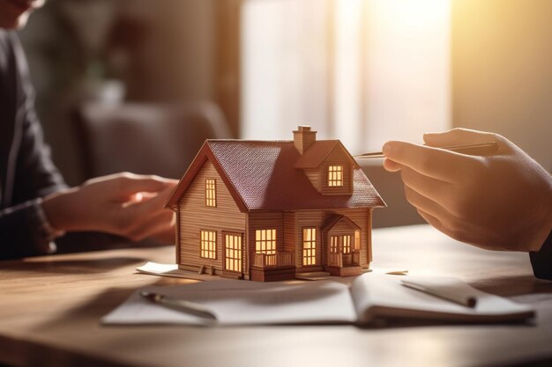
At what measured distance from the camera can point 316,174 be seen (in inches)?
41.3

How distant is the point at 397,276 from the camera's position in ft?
3.22

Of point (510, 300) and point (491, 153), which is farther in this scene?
point (491, 153)

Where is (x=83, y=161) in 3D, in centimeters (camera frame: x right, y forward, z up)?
(-60, 233, 7)

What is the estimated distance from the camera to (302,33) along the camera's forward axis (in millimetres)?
3896

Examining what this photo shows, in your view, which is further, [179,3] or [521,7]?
[179,3]

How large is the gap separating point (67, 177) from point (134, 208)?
361 centimetres

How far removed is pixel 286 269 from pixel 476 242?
0.31m

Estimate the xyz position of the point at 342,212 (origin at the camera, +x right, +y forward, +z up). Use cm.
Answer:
(9, 106, -4)

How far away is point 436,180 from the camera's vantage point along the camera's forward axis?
1.07 meters

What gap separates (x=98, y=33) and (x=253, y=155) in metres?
4.10

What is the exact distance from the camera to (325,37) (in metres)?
3.78

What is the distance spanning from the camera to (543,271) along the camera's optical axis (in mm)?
1064

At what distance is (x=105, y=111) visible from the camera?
2.37 meters

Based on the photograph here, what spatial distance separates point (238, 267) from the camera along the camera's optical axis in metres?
1.01

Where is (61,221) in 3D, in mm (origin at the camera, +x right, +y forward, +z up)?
(-419, 1469, -74)

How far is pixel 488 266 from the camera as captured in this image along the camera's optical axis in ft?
4.04

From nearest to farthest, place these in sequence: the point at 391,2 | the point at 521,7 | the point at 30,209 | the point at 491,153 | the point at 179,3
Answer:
the point at 491,153 → the point at 30,209 → the point at 521,7 → the point at 391,2 → the point at 179,3

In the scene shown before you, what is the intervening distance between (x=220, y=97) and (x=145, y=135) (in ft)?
6.83

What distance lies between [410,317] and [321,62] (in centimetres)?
313

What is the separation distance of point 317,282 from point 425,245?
64cm

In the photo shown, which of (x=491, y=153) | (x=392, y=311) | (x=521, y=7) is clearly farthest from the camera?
(x=521, y=7)
